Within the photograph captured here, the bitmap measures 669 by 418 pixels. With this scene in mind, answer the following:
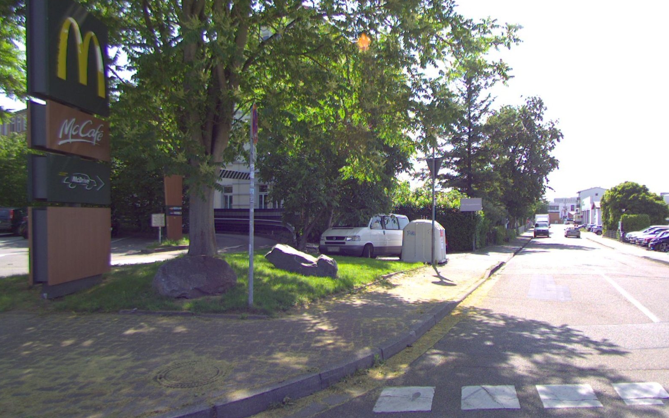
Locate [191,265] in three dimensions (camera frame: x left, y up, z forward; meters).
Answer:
(2.25, -0.86, 6.80)

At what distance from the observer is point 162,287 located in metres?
6.47

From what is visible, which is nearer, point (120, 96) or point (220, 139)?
point (120, 96)

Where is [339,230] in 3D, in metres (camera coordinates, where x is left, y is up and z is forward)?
(-0.19, -0.71, 14.85)

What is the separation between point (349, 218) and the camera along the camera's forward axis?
1511cm

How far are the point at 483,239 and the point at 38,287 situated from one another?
26962 mm

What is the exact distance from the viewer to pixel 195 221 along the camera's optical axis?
898 centimetres

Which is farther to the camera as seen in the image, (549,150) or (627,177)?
(627,177)

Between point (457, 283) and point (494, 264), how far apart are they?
509 centimetres

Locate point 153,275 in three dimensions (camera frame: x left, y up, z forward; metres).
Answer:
(2.76, -0.97, 6.58)

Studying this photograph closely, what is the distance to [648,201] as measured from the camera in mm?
42683

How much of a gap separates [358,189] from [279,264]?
7479mm

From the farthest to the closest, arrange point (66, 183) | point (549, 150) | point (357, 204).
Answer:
point (549, 150), point (357, 204), point (66, 183)

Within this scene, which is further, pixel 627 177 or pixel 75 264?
pixel 627 177

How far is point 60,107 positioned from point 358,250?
10.0 m

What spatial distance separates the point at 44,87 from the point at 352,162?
6.35 m

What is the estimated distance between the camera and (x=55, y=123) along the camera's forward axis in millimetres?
6431

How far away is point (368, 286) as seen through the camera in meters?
8.67

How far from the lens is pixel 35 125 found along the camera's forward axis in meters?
6.34

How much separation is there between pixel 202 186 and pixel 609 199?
4911 cm

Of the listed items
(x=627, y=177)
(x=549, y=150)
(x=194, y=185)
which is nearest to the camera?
(x=194, y=185)

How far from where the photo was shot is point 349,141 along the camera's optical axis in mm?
8698

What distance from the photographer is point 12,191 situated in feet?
101
